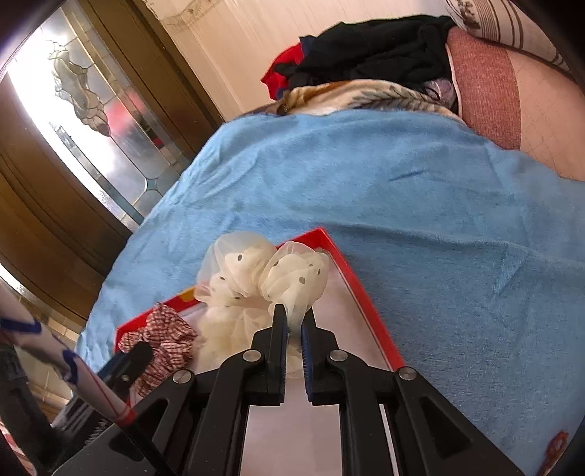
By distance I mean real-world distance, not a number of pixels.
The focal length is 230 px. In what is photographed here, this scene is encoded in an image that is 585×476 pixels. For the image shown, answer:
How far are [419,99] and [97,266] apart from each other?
970 millimetres

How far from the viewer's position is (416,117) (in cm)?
24.3

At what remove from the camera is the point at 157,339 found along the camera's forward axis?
0.168 meters

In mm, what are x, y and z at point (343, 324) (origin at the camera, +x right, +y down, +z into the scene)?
(39, 51, 151)

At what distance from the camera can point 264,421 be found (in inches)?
4.95

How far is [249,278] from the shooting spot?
14.2 centimetres

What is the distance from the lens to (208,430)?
4.2cm

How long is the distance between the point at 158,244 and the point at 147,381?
9.42 inches

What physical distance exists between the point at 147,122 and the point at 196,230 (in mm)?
648

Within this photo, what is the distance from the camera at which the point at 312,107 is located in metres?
0.355

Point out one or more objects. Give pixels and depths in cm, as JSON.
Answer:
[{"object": "red box", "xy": [348, 273], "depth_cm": 15.4}, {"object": "checked scrunchie", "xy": [164, 337], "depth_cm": 17.1}]

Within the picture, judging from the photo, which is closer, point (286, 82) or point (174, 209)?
point (174, 209)

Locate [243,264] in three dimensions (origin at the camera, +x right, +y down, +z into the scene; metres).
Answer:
(-0.030, 0.007, 0.144)

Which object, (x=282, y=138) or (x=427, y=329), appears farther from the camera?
(x=282, y=138)

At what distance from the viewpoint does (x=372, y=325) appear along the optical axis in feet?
0.445

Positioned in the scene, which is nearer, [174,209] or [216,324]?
[216,324]

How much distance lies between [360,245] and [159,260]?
10.98 inches

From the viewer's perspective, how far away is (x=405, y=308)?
14.4 cm
